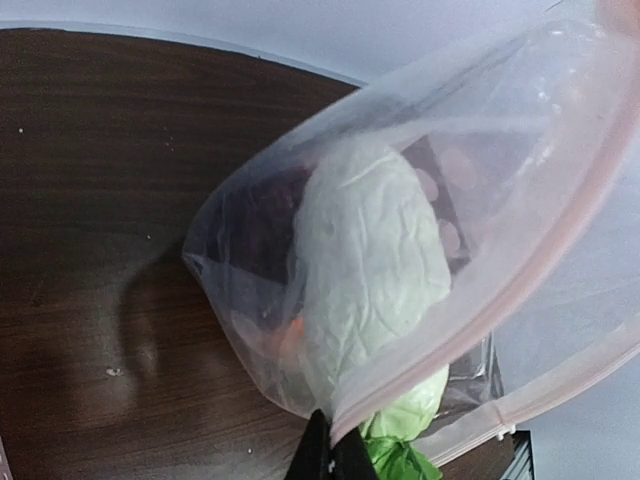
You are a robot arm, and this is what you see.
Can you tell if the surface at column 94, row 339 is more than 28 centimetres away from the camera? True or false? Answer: False.
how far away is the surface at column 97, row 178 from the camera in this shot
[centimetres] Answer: Approx. 22.6 centimetres.
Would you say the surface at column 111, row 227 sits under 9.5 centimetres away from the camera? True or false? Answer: False.
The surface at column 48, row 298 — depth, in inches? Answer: Approx. 7.1 inches.
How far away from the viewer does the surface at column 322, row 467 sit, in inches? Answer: Approx. 2.5 inches.
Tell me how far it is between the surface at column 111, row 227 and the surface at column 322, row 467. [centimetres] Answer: Approx. 24.1 centimetres.
